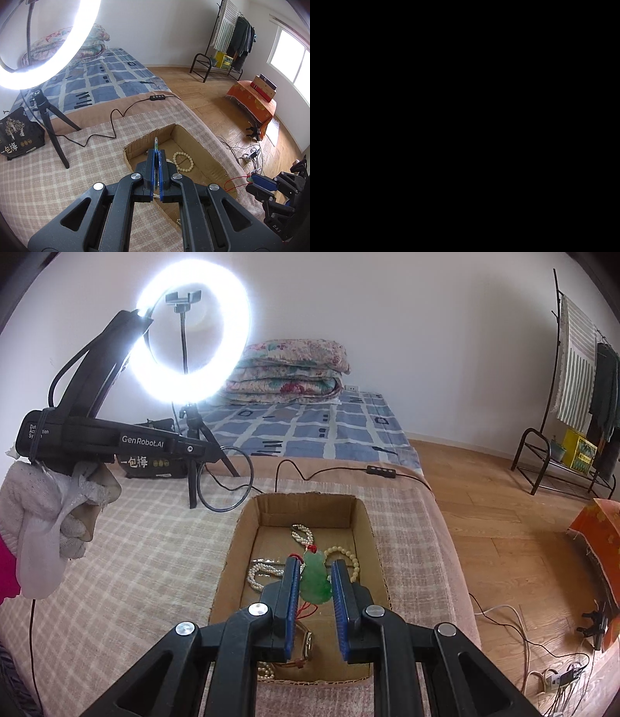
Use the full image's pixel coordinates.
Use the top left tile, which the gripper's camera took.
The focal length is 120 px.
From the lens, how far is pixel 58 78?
54.8cm

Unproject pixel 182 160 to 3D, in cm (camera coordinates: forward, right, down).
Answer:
(31.3, 7.6, 10.6)

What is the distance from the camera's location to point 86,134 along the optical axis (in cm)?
32.0

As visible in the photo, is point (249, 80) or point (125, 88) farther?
point (249, 80)

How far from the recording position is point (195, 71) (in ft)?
6.029

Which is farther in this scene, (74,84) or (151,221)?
(74,84)

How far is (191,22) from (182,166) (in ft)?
6.414

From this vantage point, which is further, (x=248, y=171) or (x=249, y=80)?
(x=249, y=80)

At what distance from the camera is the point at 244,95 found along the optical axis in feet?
3.888

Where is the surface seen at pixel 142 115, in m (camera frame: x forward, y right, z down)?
(0.413, -0.045, -0.022)

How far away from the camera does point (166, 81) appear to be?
1381mm

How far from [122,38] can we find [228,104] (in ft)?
5.146

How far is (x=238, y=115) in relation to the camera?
120.4 centimetres

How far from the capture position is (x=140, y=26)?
1100 mm

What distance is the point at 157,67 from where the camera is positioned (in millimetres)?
1681

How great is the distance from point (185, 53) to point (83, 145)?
6.581 ft

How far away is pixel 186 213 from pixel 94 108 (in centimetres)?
43.8
